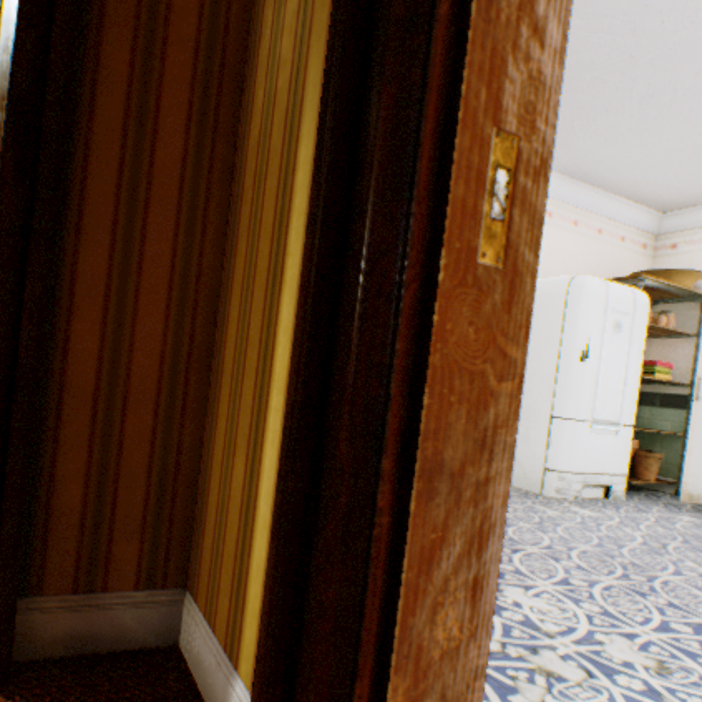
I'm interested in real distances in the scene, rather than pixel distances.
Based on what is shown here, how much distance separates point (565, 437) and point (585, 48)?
3.01 m

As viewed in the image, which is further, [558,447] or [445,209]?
[558,447]

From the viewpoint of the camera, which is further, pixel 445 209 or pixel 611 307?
pixel 611 307

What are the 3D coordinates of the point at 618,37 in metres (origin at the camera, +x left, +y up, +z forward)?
(-1.68, 1.98, 3.81)

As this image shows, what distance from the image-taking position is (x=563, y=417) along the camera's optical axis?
5014mm

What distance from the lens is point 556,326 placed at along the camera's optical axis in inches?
204

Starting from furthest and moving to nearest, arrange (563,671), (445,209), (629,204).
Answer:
(629,204), (563,671), (445,209)

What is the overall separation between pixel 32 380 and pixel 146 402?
303 millimetres

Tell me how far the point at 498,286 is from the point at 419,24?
15.0 inches

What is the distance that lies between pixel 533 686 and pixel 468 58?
1582 mm

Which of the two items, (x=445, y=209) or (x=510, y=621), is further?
(x=510, y=621)

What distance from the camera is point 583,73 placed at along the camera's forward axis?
4.22 metres

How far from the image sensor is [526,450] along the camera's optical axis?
523 centimetres

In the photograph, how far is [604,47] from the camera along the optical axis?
3.91 m

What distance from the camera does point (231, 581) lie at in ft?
3.76

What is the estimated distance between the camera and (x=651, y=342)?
683cm

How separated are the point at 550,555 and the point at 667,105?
11.9 feet

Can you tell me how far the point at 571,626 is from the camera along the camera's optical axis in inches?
79.0

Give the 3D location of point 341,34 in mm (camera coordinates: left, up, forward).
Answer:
(21, 482, 858)

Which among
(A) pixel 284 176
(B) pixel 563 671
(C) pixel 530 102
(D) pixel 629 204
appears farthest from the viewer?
(D) pixel 629 204

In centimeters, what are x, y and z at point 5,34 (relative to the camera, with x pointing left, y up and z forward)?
(79, 72, 117)

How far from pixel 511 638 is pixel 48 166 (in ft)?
6.48

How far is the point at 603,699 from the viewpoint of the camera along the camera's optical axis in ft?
4.97
